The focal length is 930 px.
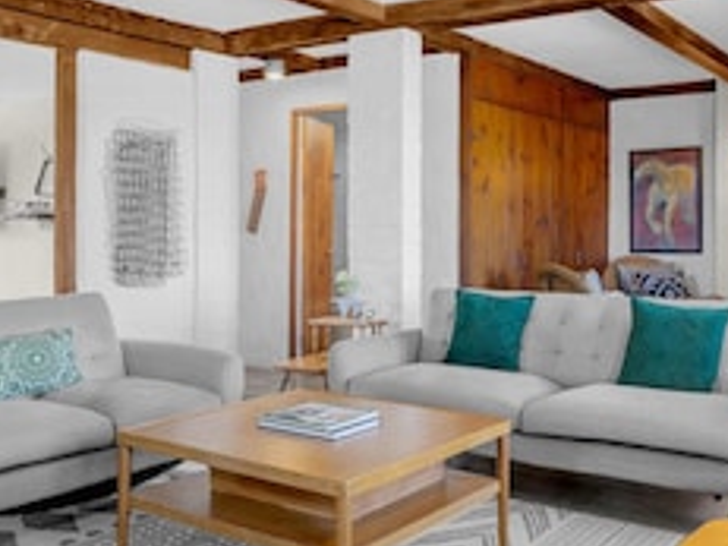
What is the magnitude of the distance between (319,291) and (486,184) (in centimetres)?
170

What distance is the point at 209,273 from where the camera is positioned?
6.27m

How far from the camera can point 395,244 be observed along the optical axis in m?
5.78

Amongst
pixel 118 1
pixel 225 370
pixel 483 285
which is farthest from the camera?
pixel 483 285

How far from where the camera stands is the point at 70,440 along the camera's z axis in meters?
3.41

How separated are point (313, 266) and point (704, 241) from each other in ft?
11.6

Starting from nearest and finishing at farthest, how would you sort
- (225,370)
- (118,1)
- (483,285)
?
(225,370), (118,1), (483,285)

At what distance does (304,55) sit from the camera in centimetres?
686

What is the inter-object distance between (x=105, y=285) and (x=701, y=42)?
4.31 m

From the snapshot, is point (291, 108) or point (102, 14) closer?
point (102, 14)

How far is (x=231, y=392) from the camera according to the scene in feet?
13.6

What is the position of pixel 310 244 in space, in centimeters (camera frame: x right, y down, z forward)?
(-43, -23, 727)

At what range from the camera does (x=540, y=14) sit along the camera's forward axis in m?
5.06

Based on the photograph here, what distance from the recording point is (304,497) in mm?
3008

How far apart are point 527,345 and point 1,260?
576 centimetres

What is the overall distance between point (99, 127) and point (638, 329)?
3.31 meters

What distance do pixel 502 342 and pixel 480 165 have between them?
2147 mm

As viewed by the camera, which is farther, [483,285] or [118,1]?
[483,285]

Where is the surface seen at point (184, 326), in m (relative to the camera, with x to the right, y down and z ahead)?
(-1.20, 0.35, 6.17)

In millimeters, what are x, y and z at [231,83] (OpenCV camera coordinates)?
(-923, -1321, 6388)

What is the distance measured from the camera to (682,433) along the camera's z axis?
3535 mm

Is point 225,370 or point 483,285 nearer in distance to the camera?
point 225,370

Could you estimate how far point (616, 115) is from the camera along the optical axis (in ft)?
28.5
